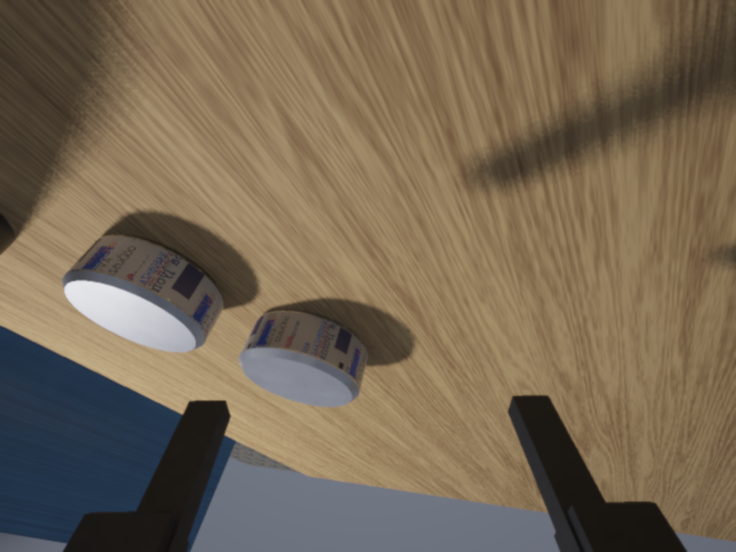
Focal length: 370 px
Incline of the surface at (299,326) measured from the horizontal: 90 degrees
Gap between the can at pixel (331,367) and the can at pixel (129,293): 2.3 cm
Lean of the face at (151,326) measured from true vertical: 90 degrees
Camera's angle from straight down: 53 degrees
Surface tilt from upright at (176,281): 0 degrees
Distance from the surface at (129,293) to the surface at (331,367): 11.7 cm
